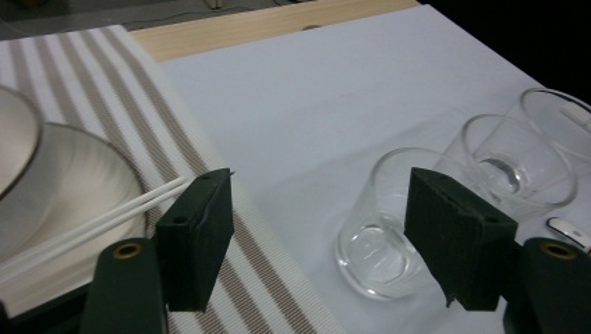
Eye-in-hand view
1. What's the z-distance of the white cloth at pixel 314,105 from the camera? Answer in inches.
Maybe 12.2 inches.
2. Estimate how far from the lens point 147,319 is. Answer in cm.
4.9 centimetres or so.
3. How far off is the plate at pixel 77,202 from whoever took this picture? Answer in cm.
20.3 centimetres, roughly.
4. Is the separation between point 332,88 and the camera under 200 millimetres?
no
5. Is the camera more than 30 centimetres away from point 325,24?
yes
